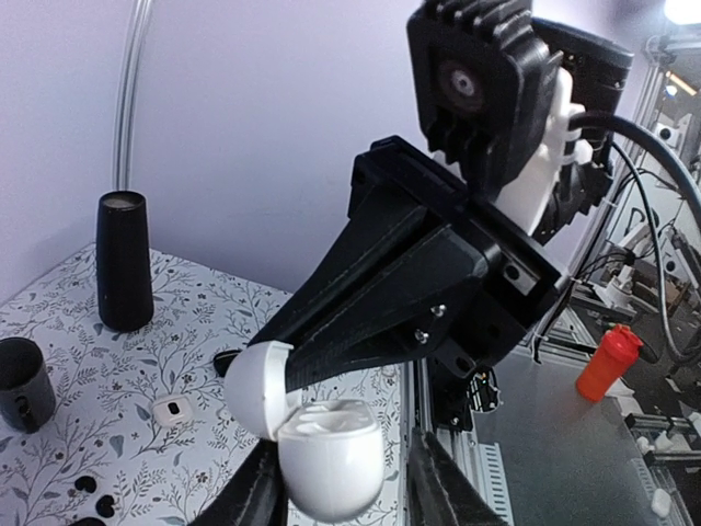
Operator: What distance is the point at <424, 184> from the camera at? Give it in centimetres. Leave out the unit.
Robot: 13.8
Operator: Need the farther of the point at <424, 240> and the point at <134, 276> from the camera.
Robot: point at <134, 276>
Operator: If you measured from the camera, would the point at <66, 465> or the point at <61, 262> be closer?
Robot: point at <66, 465>
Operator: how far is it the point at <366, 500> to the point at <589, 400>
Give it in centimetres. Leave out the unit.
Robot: 83.4
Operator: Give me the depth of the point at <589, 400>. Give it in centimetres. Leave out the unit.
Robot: 66.2
